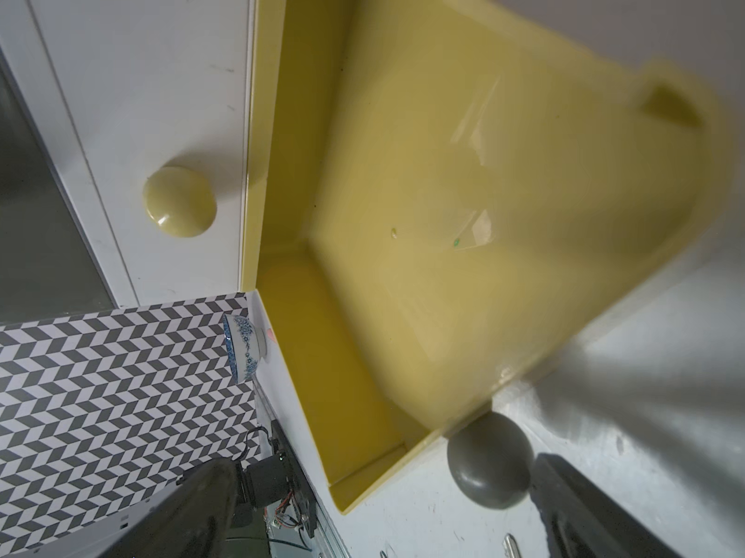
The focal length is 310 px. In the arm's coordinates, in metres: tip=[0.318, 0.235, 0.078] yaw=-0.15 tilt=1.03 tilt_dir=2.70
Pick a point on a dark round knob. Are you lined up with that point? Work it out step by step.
Dark round knob: pixel (489, 450)
Where the gripper would land, going straight down: (490, 402)
Error right in the picture: about 0.018 m
Error up in the picture: about 0.003 m
Picture right, in the arm's axes = (cos(yaw), sin(yaw)) = (cos(-0.15), sin(-0.15)) = (0.989, -0.149)
Picture up, in the arm's axes = (-sin(yaw), cos(yaw)) = (0.149, 0.989)
Move = error right * picture right + error up * picture up = 0.018 * (0.989, -0.149) + 0.003 * (0.149, 0.989) = (0.018, 0.000) m
New position = tip + move = (0.318, 0.235) + (0.018, 0.000) = (0.336, 0.235) m
Distance to move = sqrt(0.018^2 + 0.000^2) = 0.018 m
Lined up (within 0.02 m)? 0.018 < 0.02, so yes
